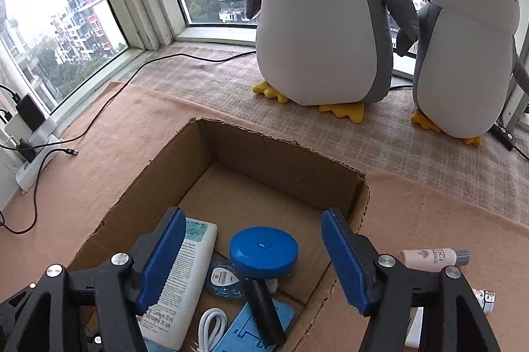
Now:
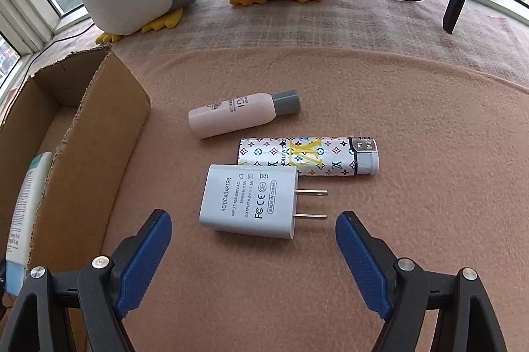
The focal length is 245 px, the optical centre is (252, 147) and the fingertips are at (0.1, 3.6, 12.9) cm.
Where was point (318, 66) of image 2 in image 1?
[475, 225]
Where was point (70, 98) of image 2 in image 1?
[236, 163]
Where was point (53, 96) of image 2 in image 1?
[212, 150]
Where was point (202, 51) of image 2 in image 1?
[397, 176]
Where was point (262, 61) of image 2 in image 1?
[443, 209]
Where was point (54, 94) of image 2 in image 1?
[217, 149]
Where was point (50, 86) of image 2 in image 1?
[218, 141]
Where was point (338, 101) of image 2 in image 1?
[481, 259]
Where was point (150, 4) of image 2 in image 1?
[343, 90]
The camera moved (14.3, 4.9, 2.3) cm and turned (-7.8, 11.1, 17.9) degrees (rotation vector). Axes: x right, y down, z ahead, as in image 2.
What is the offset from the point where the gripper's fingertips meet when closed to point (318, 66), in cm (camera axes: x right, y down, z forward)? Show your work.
Same point in image 1: (475, 225)
Lens distortion: too large to triangulate
Depth by eye ≈ 17.6 cm
Right of the camera ≈ 5.0 cm
Down from the camera ≈ -6.2 cm
From the fingertips = (right, down, depth) - fingertips = (5.0, -6.2, 17.6) - (0.1, 3.6, 12.9) = (4.9, -9.8, 4.7) cm
Between the fingers? no
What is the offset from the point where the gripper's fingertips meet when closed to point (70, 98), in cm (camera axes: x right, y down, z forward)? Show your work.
Same point in image 1: (236, 163)
Lens distortion: too large to triangulate
Depth by eye ≈ 20.7 cm
Right of the camera ≈ -19.6 cm
Down from the camera ≈ -5.2 cm
From the fingertips = (right, down, depth) - fingertips = (-19.6, -5.2, 20.7) - (0.1, 3.6, 12.9) = (-19.7, -8.8, 7.8) cm
Between the fingers? no
